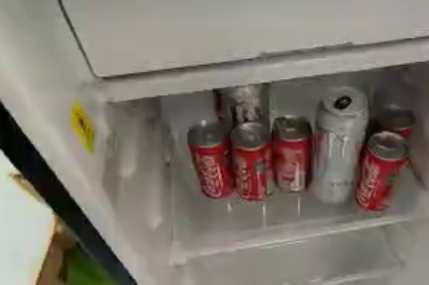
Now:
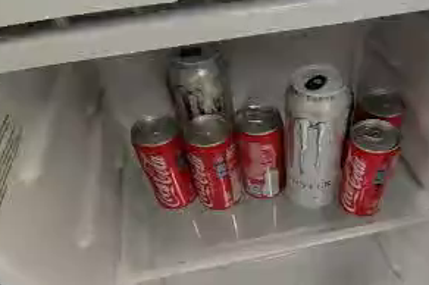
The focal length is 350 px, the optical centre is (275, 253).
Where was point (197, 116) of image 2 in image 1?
[242, 123]
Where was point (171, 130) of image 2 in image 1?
[220, 133]
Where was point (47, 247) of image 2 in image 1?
[137, 226]
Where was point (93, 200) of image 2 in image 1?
[158, 190]
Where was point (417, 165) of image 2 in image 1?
[422, 169]
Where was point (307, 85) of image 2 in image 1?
[335, 105]
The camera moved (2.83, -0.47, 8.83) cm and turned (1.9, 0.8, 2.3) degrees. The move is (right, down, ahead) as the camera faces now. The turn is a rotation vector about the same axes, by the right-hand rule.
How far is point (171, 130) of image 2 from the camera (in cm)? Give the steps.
In image 1: (220, 133)
Lens distortion: small
With the camera's turn undone = (220, 133) rotated by (-1.9, -0.8, -2.3) degrees = (211, 148)
Disparity in x = 211 − 171 = 40 px
Pixels from centre = 211 − 275 = -64 px
Depth = (focal length × move right − pixels from centre × move ahead) / disparity = (350 × 2.83 − (-64) × 8.83) / 40 = (990.5 − (-565.12)) / 40 = 1555.62 / 40 = 38.9 cm
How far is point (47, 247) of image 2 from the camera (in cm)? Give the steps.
In image 1: (137, 226)
Lens distortion: small
With the camera's turn undone = (137, 226) rotated by (-1.9, -0.8, -2.3) degrees = (131, 243)
Disparity in x = 131 − 47 = 84 px
Pixels from centre = 131 − 275 = -144 px
Depth = (focal length × move right − pixels from centre × move ahead) / disparity = (350 × 2.83 − (-144) × 8.83) / 84 = (990.5 − (-1271.52)) / 84 = 2262.02 / 84 = 26.9 cm
